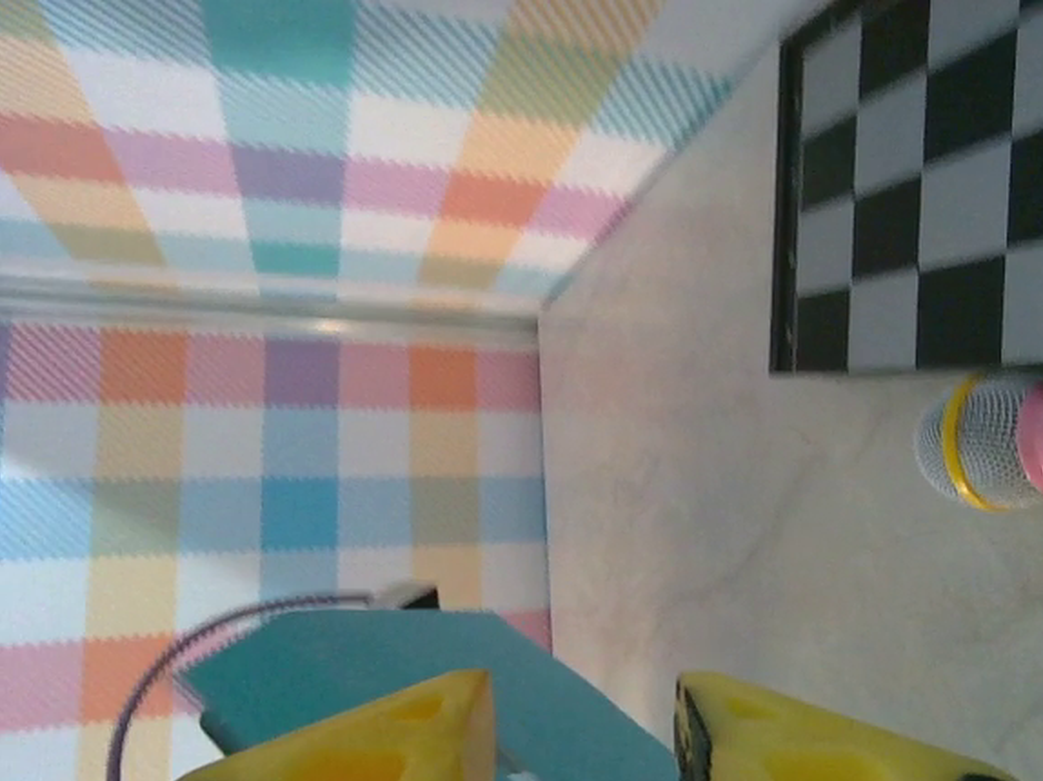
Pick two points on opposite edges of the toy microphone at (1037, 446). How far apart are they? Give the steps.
True span ≈ 4.2 cm
Edges: (1037, 384), (1037, 502)
Span in the image = 502 - 384 = 118 px
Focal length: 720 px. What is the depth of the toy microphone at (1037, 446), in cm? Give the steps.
Distance from the camera = focal length · true span / span in the image = 720 · 4.2 / 118 = 25.6 cm
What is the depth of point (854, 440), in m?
0.380
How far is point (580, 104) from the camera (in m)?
0.523
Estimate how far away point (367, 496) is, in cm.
88.7
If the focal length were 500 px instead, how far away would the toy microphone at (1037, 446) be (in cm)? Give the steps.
Distance from the camera = focal length · true span / span in the image = 500 · 4.2 / 118 = 17.8 cm
